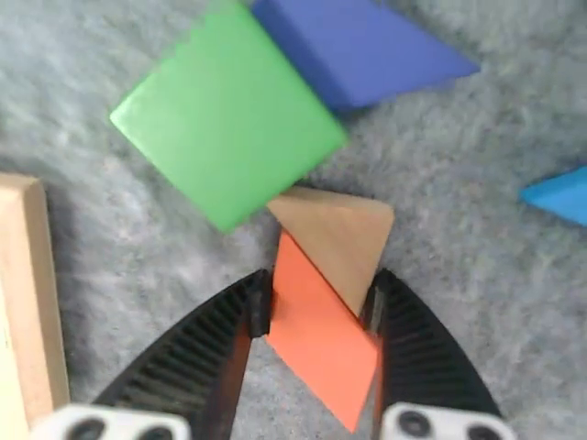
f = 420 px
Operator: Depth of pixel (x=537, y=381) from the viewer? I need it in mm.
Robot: Approximately 128 mm
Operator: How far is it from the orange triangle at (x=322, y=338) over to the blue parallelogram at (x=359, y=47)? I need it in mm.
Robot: Approximately 73 mm
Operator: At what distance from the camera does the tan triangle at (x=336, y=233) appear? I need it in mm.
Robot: Approximately 101 mm
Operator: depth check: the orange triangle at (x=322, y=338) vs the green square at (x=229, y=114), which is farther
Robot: The orange triangle
